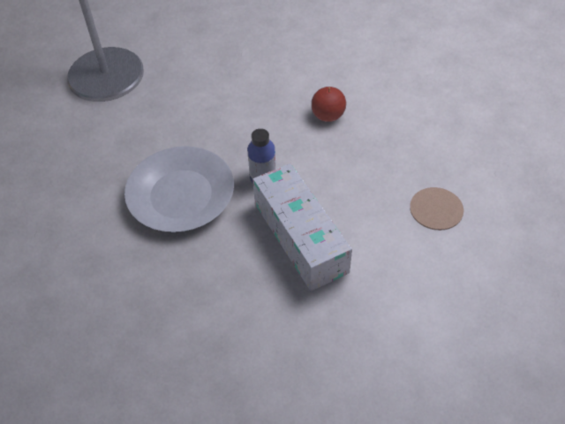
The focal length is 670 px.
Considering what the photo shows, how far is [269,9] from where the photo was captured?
1.473 meters

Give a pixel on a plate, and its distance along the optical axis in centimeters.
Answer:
(179, 188), 116.6 centimeters

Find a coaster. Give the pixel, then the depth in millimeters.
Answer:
(436, 208), 1127 millimeters

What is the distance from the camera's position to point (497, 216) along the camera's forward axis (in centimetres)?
111.9

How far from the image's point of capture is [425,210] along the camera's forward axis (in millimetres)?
1125

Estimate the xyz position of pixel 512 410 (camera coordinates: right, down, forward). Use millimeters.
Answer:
(313, 270, 923)

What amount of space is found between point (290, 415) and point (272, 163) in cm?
42.1

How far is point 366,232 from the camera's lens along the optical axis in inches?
43.52

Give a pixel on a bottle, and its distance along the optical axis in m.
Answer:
(260, 154), 1.105 m

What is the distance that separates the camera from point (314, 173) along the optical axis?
1185 mm

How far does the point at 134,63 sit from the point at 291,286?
2.012ft

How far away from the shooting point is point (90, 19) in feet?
4.056

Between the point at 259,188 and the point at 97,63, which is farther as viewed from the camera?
the point at 97,63

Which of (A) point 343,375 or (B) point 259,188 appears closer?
(A) point 343,375

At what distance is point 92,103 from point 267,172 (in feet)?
1.436

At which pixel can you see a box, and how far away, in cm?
[302, 227], 103.0 cm

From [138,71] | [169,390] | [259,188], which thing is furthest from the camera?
[138,71]

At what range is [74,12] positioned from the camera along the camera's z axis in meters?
1.487

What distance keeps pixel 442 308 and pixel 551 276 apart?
7.16 inches

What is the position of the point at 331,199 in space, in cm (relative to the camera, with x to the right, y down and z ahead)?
(8.4, -2.2, 114.9)

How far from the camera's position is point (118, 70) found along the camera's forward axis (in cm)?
134.4
